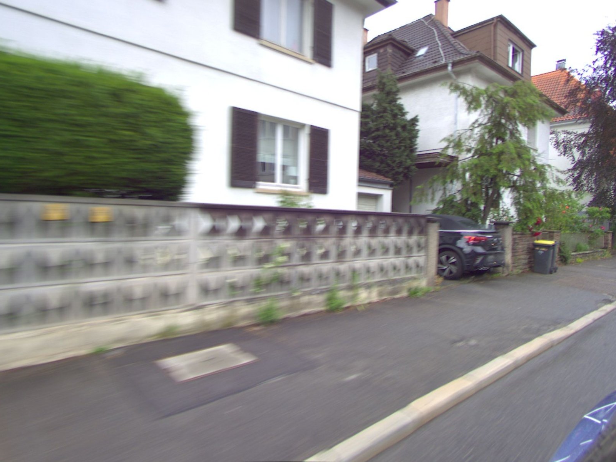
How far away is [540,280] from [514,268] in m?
0.99

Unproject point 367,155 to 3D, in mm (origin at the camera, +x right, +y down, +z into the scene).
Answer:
(2354, -2919, 15391)

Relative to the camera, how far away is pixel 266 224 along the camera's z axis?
4992 millimetres

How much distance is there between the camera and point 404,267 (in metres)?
7.87

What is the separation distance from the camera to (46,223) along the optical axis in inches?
133

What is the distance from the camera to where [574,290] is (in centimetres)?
884

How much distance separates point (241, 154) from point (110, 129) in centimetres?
456

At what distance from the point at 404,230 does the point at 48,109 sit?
5721 mm

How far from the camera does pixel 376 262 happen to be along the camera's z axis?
21.7ft

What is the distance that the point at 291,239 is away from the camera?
5.33 m

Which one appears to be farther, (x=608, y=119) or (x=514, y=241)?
(x=608, y=119)

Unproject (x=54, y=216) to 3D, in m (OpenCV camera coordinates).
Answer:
(-2.28, -0.12, 3.32)

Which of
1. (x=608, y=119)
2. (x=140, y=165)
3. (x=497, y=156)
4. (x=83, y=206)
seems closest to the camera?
(x=83, y=206)

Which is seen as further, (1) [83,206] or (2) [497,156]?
(2) [497,156]

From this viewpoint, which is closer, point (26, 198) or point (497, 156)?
point (26, 198)

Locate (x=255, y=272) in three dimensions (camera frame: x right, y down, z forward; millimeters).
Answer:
(-682, 524, 4958)

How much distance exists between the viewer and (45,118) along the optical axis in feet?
10.5

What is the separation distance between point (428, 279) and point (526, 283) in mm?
3076

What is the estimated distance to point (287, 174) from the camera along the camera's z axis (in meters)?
9.75

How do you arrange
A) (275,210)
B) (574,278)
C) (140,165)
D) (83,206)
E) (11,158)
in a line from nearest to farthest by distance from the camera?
(11,158) → (83,206) → (140,165) → (275,210) → (574,278)

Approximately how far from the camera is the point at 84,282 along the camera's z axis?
3.57 metres

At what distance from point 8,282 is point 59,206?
74cm

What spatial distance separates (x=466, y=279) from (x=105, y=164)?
819 centimetres
